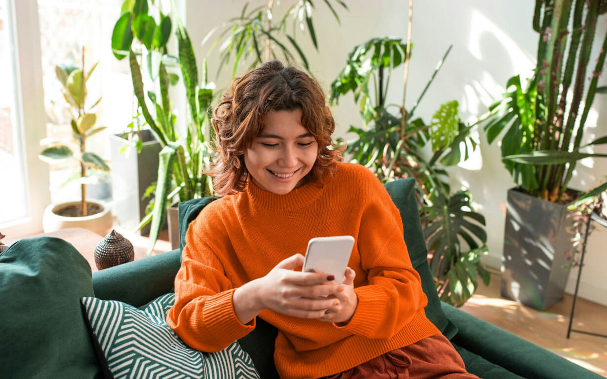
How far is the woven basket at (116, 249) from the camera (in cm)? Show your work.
Edge pixels: (94, 257), (133, 245)
Actual size ~ 11.5 cm
Size in pixels = sqrt((133 - 94)**2 + (257 - 245)**2) = 41 px
Focal length ~ 520 px
Depth = focal length * actual size / size in pixels = 520 * 11.5 / 41 = 145.9 cm
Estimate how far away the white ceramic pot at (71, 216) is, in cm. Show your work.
Edge pixels: (43, 215), (112, 219)
Actual size ~ 32.2 cm
Size in pixels = sqrt((112 - 43)**2 + (219 - 215)**2) = 69 px
Depth = focal length * actual size / size in pixels = 520 * 32.2 / 69 = 242.7 cm
